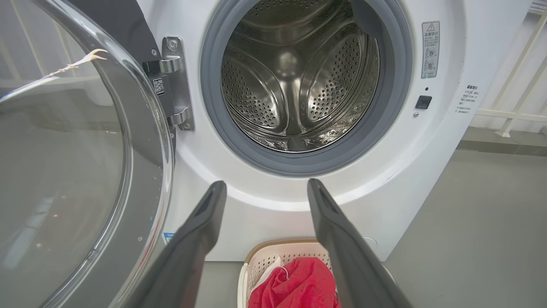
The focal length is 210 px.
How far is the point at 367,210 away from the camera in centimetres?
45.6

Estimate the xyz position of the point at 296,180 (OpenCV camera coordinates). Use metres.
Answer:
(0.048, 0.035, 0.445)

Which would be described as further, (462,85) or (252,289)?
(252,289)

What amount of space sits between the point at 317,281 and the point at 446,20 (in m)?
0.470

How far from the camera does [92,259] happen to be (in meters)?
0.213

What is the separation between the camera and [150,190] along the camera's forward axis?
0.244m

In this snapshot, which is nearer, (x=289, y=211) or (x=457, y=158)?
(x=289, y=211)

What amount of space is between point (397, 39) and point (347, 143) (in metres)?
0.188

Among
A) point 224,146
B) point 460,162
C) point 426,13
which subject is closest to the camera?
point 426,13

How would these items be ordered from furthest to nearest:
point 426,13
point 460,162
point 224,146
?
1. point 460,162
2. point 224,146
3. point 426,13

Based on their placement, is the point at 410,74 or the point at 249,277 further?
the point at 249,277

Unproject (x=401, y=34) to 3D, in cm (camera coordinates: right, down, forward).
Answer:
(18.1, -18.4, 28.4)

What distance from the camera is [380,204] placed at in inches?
17.52

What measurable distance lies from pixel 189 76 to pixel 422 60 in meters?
0.368

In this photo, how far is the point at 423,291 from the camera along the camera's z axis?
23.61 inches

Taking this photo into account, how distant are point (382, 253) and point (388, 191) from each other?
18.9 cm

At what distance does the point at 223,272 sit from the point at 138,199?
401 millimetres

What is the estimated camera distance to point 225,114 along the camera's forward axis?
375 millimetres

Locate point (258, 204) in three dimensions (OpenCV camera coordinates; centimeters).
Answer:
(-3.4, 9.2, 47.3)

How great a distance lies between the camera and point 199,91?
0.346 meters

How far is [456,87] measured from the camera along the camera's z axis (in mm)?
318

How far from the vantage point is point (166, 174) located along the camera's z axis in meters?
0.248

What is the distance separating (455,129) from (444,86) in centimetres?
7.6
